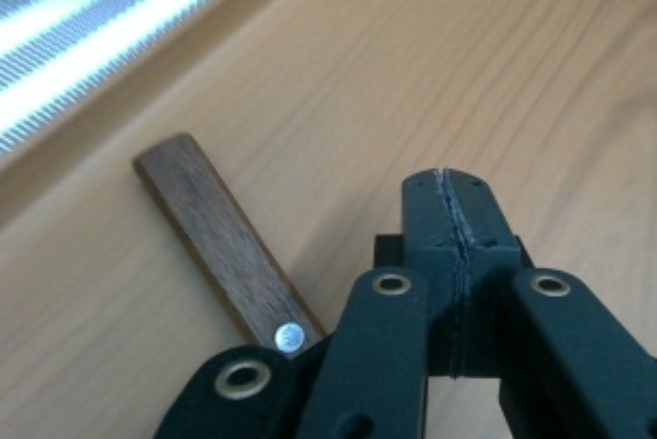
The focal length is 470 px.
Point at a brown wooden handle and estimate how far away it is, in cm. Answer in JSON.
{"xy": [217, 232], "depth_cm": 11.3}
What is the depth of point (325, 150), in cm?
13.9
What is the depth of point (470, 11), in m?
0.184
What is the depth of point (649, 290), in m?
0.137
